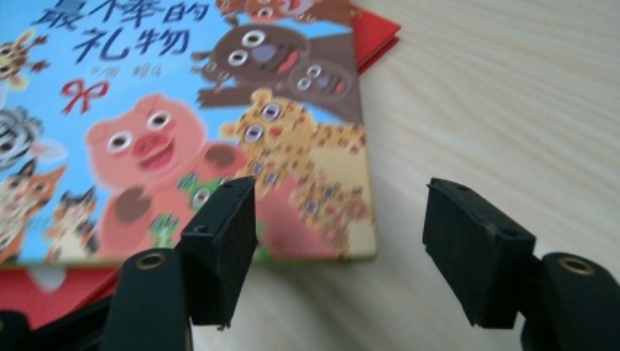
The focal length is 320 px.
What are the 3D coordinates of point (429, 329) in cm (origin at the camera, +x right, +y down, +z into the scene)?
(4.6, 6.0, 12.2)

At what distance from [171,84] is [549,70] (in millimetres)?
213

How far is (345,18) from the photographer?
0.572 ft

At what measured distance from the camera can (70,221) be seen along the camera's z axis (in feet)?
0.395

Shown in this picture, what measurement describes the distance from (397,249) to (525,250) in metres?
0.077

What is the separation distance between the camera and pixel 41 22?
0.182m

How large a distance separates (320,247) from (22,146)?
137 mm

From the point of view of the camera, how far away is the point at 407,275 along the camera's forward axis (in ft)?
0.437

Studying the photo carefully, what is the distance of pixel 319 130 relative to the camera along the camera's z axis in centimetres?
13.7

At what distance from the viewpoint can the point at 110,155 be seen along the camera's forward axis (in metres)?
0.134

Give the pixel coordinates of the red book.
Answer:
[376,32]

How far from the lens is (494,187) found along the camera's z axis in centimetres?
15.1

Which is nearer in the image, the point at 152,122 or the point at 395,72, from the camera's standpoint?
the point at 152,122

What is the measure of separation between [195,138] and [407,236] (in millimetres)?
103

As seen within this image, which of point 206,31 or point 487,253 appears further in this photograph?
point 206,31

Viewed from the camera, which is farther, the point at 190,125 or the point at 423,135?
the point at 423,135

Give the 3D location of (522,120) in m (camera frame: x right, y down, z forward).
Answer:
(0.115, -0.030, 0.171)

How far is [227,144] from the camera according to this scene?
0.135m
